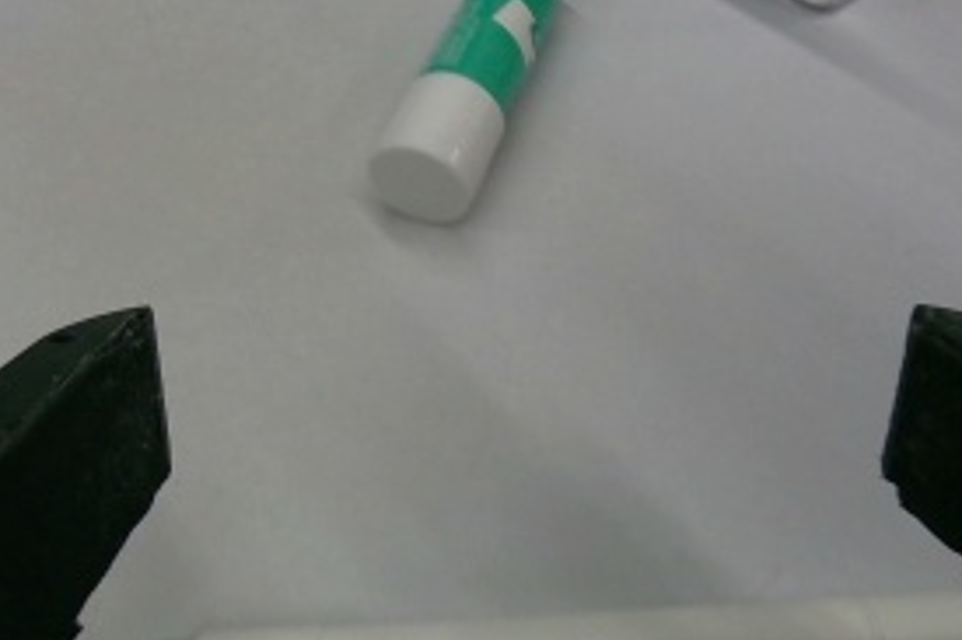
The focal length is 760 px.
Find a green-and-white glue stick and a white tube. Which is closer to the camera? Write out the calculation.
Green-and-white glue stick: pixel (446, 127), depth ≈ 17.7 cm
White tube: pixel (872, 638), depth ≈ 13.1 cm
Comparison: 13.1 < 17.7
Closer: white tube
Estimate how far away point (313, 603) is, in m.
0.14
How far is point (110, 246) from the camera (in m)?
0.18
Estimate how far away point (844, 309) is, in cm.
16.9
